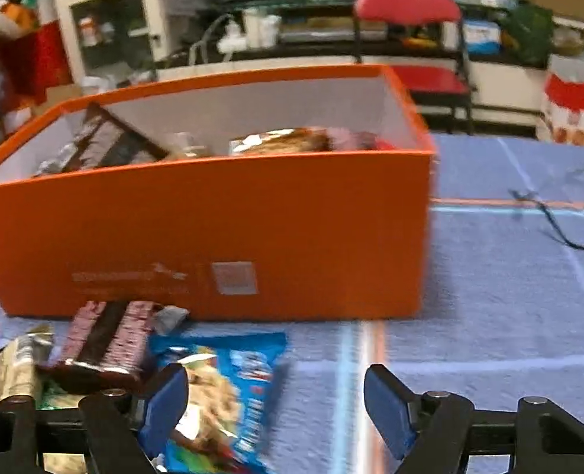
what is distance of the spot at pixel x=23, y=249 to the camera about 23 centimeters
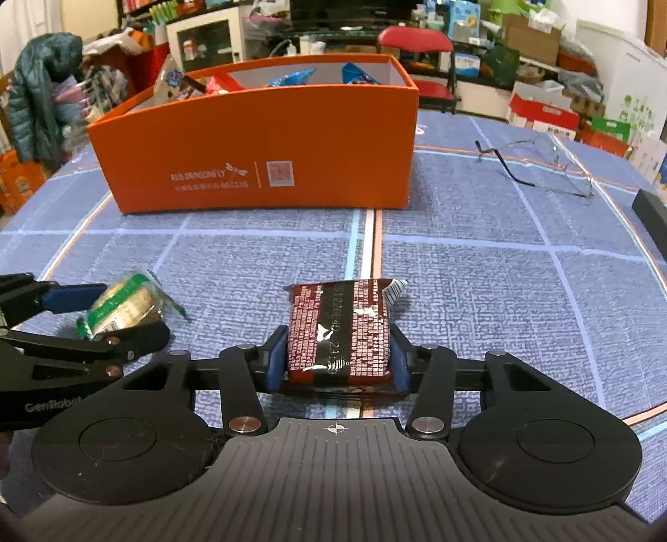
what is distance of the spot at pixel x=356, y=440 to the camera about 6 centimeters
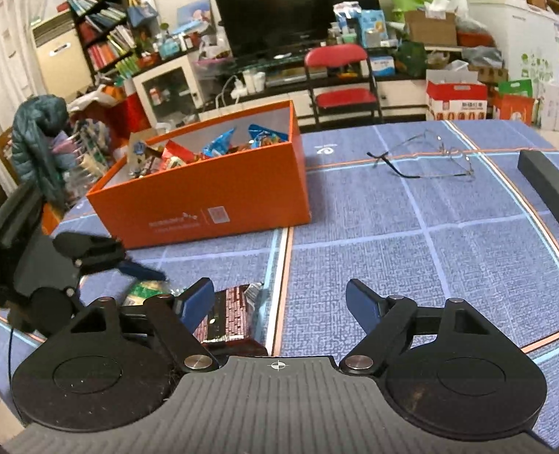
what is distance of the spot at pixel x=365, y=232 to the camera about 28 centimeters
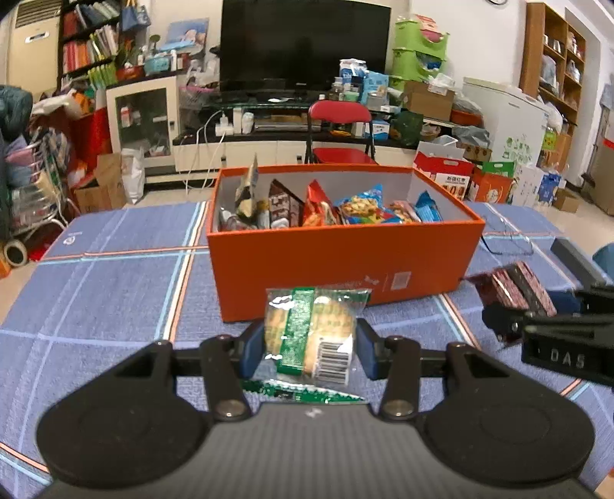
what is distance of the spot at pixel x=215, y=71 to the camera about 143 centimeters
